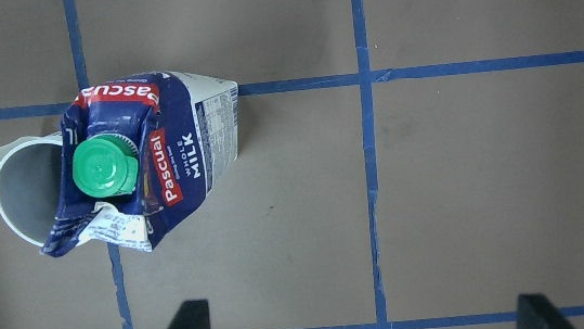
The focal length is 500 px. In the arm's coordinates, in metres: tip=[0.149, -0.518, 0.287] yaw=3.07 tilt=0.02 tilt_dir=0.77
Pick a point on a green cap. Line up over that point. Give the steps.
Green cap: at (105, 163)
Spot straight below the gripper: (342, 149)
Gap right in the image ≈ -0.121 m
Gap up in the image ≈ 0.029 m (measured in the arm's xy plane; from this camera angle, the point appears below the landing spot)
Image right, in the arm's axes = (cos(yaw), sin(yaw)) = (cos(3.07), sin(3.07)) = (-0.997, 0.072)
Image up, in the arm's axes = (-sin(yaw), cos(yaw)) = (-0.072, -0.997)
Move = gap right · image right + gap up · image up = -0.121 · (-0.997, 0.072) + 0.029 · (-0.072, -0.997) = (0.119, -0.038) m
Target = tip + move = (0.149, -0.518) + (0.119, -0.038) = (0.268, -0.556) m
Length of the move = √(0.119² + (-0.038)²) = 0.125 m
Lined up already (within 0.02 m)? 0.125 ≥ 0.02, so no
